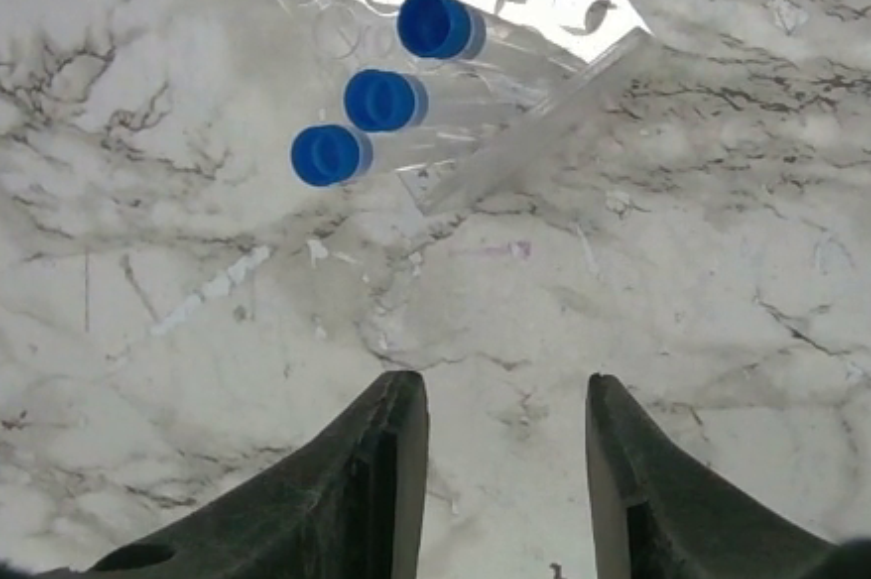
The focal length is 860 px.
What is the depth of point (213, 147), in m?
0.29
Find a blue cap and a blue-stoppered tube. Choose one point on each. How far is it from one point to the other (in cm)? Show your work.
Blue cap: pixel (328, 149), depth ~ 18.1 cm
Blue-stoppered tube: pixel (391, 102), depth ~ 17.8 cm
Difference across the image ~ 1.7 cm
Depth difference = 18.1 - 17.8 = 0.3 cm
Distance = sqrt(difference across the image**2 + depth difference**2) = sqrt(1.7**2 + 0.3**2) = 1.7 cm
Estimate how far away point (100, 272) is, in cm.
30.9
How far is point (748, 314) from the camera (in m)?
0.25
